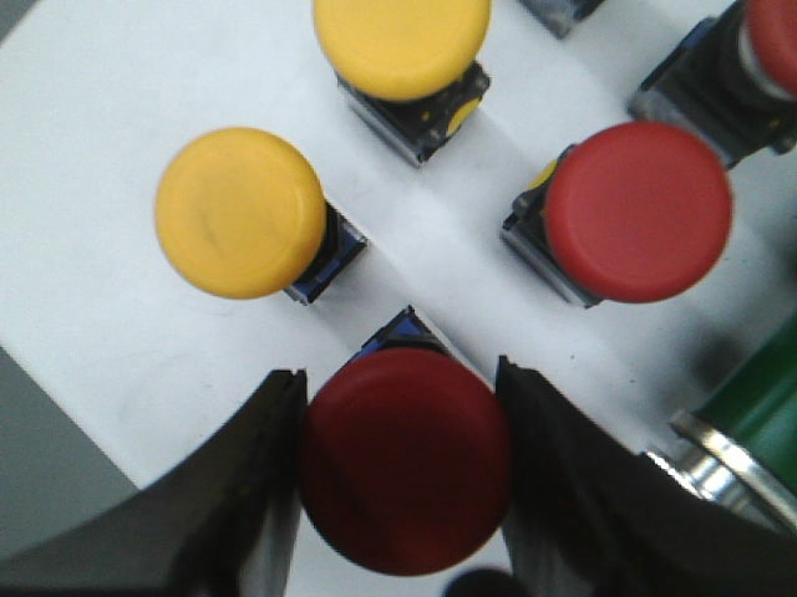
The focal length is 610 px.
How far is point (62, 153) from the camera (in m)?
0.214
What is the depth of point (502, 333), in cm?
20.4
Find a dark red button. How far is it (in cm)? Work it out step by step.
Position in the image: (405, 460)
Opposite edges: (327, 383), (487, 540)
Size in pixels = sqrt((487 - 327)^2 + (540 - 383)^2) = 224 px
Actual size ≈ 3.7 cm
Distance = focal length * actual size / size in pixels = 610 * 3.7 / 224 = 10.1 cm
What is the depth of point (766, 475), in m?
0.131
